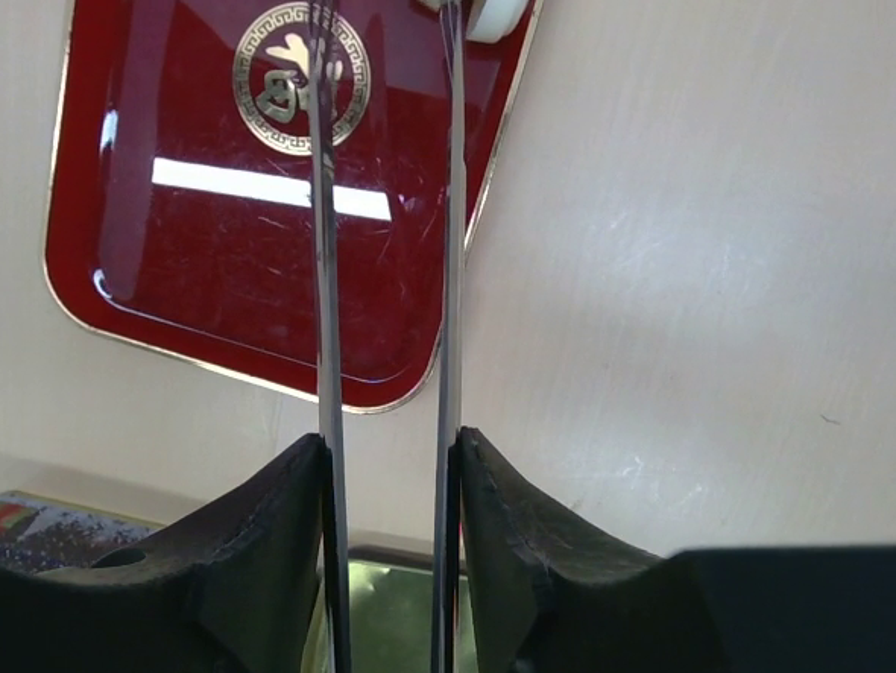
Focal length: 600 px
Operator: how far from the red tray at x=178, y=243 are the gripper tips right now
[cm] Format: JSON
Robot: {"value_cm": 15.9}
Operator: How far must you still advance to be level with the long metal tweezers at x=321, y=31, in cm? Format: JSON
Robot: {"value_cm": 16.6}
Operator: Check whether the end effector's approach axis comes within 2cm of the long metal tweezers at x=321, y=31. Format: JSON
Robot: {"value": false}
